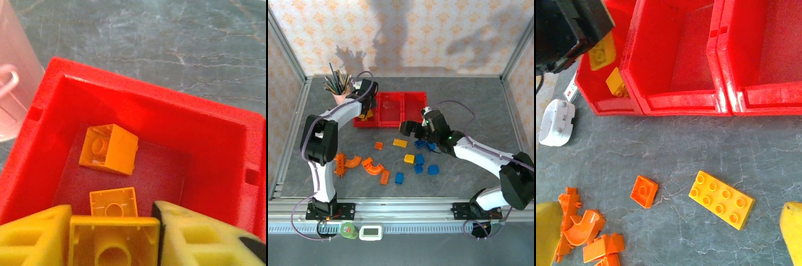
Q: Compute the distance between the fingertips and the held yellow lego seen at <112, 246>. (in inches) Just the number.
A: 0.7
